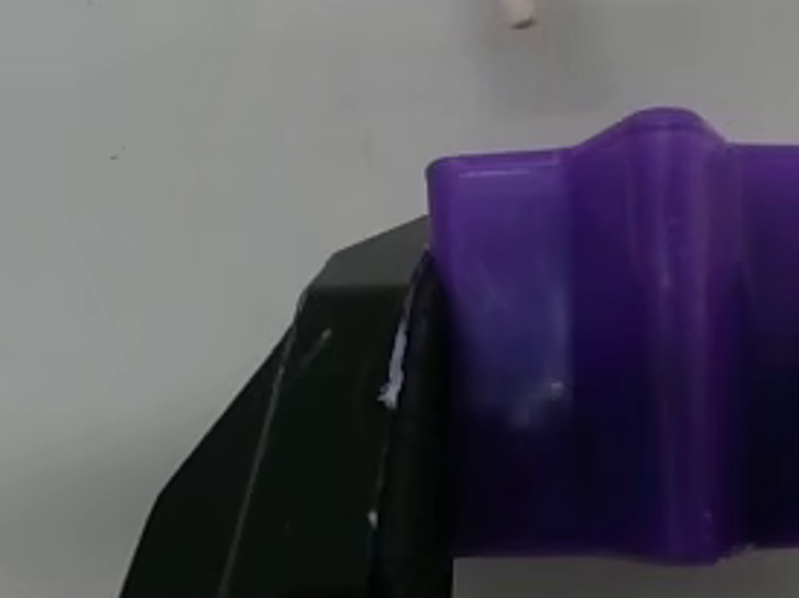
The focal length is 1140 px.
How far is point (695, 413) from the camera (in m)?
0.072
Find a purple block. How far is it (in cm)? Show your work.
Location: (655, 283)
Opposite edges: (641, 115), (677, 560)
Apparent size = √((677 − 641)² + (560 − 115)²) = 446 px
Physical size ≈ 2.9 cm
Depth = focal length × physical size ÷ apparent size = 1140 × 2.9 ÷ 446 = 7.4 cm
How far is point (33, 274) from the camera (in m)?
0.104
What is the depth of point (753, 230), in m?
0.080
